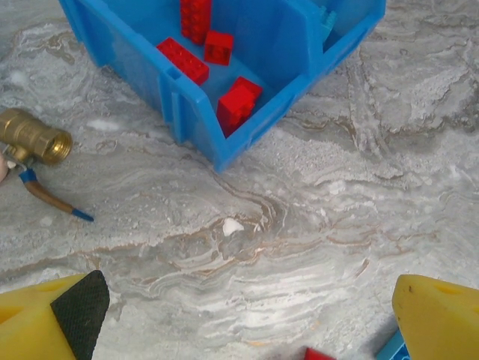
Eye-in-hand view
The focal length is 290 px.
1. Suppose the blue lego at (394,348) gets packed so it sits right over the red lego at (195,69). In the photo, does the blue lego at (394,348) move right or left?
left
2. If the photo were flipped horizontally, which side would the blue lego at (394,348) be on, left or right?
left
